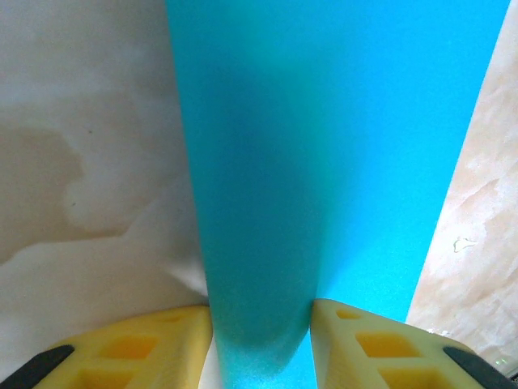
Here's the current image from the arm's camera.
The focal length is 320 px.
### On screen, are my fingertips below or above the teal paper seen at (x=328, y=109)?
below

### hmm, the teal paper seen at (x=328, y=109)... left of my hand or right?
right

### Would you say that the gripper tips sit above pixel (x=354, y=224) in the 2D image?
no

